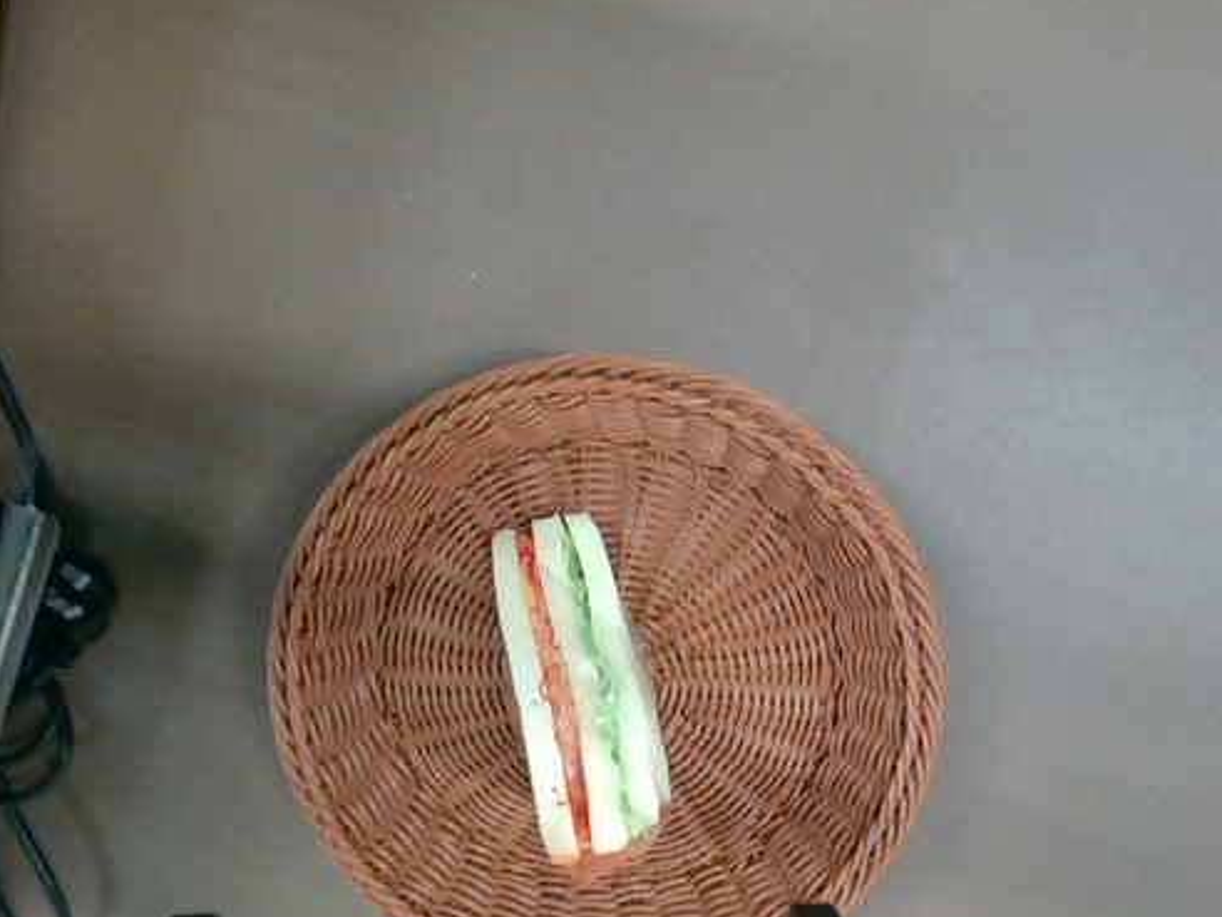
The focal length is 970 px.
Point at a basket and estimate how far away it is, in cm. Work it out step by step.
Position in the image: (843, 739)
Endpoints: (345, 870), (866, 480)
Size in the image = sqrt((866 - 345)^2 + (870 - 480)^2) = 651 px
Physical size: about 28.8 cm
Depth = focal length * physical size / size in the image = 970 * 28.8 / 651 = 42.9 cm
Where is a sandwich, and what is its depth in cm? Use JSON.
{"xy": [579, 684], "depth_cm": 37.8}
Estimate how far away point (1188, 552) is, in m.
0.44
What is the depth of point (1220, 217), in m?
0.41
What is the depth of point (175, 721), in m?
0.49
